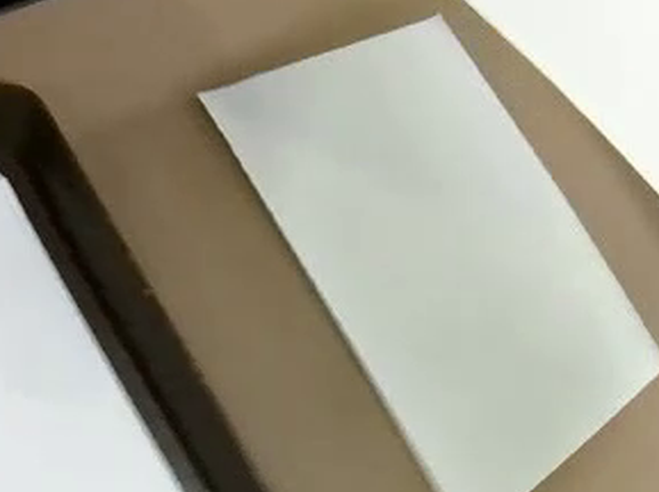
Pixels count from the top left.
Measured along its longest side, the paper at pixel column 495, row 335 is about 29.3 centimetres.
